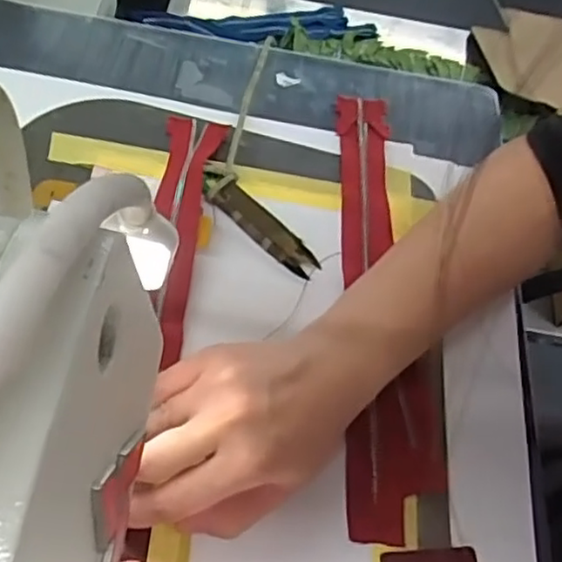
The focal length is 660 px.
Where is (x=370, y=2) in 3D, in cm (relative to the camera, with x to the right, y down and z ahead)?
(31.0, -95.9, 222.1)

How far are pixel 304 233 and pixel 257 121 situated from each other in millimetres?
103

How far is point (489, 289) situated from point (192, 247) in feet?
0.600

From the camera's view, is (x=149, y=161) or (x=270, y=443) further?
(x=149, y=161)

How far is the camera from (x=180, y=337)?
0.392 m

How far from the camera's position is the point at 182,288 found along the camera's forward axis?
403 mm

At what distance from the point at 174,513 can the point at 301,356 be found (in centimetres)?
9.6

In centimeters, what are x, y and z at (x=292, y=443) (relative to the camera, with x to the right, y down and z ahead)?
(0.5, 7.6, 32.0)

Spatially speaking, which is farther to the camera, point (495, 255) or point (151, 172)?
point (151, 172)

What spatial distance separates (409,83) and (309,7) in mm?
519

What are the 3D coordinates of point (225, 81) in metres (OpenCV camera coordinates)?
(-0.043, -0.155, 0.502)

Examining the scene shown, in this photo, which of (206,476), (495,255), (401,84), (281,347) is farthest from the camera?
(401,84)

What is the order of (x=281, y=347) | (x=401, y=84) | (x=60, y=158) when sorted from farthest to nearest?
(x=401, y=84) → (x=60, y=158) → (x=281, y=347)

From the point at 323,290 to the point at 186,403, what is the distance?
0.130 meters

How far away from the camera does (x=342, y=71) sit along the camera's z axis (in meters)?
0.518

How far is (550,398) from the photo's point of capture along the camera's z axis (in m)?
1.109

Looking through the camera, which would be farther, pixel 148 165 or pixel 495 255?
pixel 148 165

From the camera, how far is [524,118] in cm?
86.5

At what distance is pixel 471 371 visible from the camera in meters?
0.417

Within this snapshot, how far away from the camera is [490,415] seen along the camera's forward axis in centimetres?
41.8

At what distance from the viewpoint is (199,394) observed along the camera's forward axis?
327mm

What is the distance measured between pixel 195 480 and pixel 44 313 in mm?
220

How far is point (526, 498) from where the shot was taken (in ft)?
1.358
